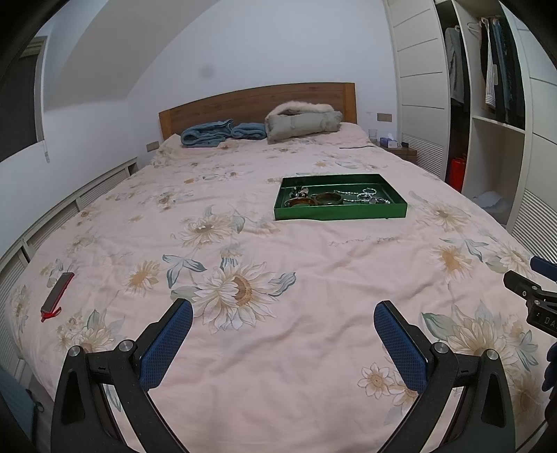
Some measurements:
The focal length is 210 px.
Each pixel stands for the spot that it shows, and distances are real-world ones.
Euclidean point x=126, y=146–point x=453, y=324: 260.8 centimetres
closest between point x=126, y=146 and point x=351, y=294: point x=351, y=294
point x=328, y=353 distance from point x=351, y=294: 9.3 centimetres
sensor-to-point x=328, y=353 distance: 21.1 centimetres
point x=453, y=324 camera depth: 19.9 centimetres
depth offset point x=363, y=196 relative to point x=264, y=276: 20.7 centimetres
